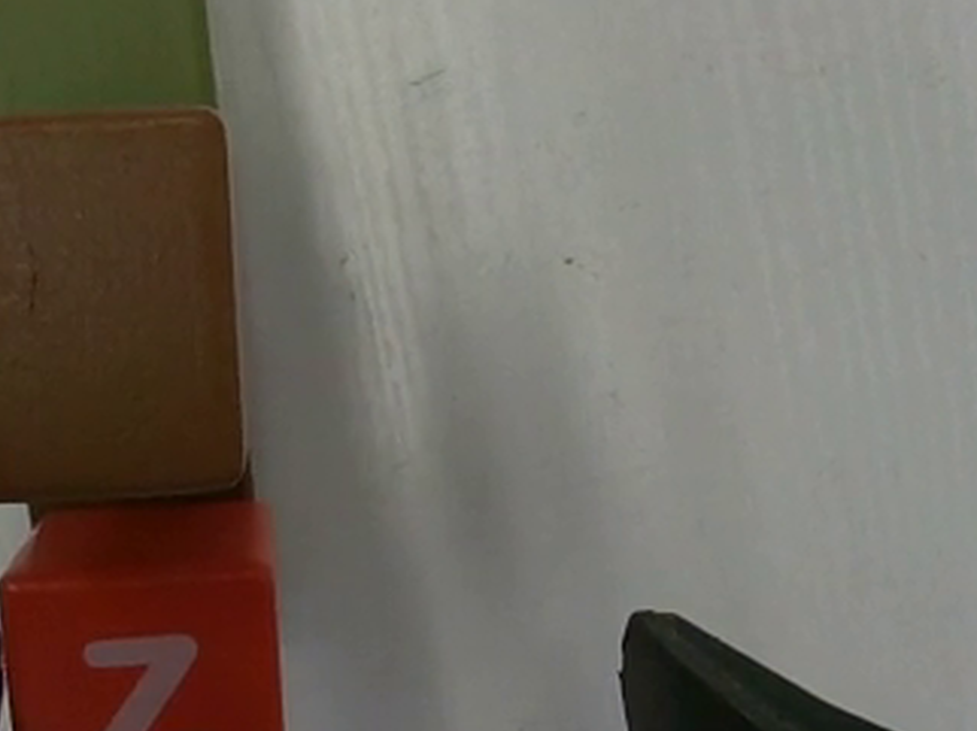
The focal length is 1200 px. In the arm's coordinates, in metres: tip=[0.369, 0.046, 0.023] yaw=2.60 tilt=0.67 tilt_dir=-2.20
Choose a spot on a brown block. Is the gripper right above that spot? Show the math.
Brown block: at (40, 259)
Where the gripper would land: (306, 535)
Gap right in the picture ≈ -0.024 m
Gap up in the picture ≈ 0.045 m
Picture right, in the arm's axes = (cos(yaw), sin(yaw)) = (cos(2.60), sin(2.60)) = (-0.857, 0.516)
Picture up, in the arm's axes = (-sin(yaw), cos(yaw)) = (-0.516, -0.857)
Move = gap right × picture right + gap up × picture up = -0.024 × (-0.857, 0.516) + 0.045 × (-0.516, -0.857) = (-0.003, -0.051) m
Goal = tip + move = (0.369, 0.046) + (-0.003, -0.051) = (0.366, -0.005) m
Length of the move = √((-0.003)² + (-0.051)²) = 0.051 m
Lined up (within 0.02 m)? 0.051 ≥ 0.02, so no
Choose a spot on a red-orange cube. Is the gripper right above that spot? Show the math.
Red-orange cube: at (141, 608)
Where the gripper would land: (306, 535)
Gap right in the picture ≈ -0.020 m
Gap up in the picture ≈ 0.009 m, after correcting for the viewing angle (in raw pixels, the point is below the landing spot)
Picture right, in the arm's axes = (cos(yaw), sin(yaw)) = (cos(2.60), sin(2.60)) = (-0.857, 0.516)
Picture up, in the arm's axes = (-sin(yaw), cos(yaw)) = (-0.516, -0.857)
Move = gap right × picture right + gap up × picture up = -0.020 × (-0.857, 0.516) + 0.009 × (-0.516, -0.857) = (0.012, -0.018) m
Goal = tip + move = (0.369, 0.046) + (0.012, -0.018) = (0.381, 0.028) m
Length of the move = √(0.012² + (-0.018)²) = 0.022 m
Lined up (within 0.02 m)? 0.022 ≥ 0.02, so no
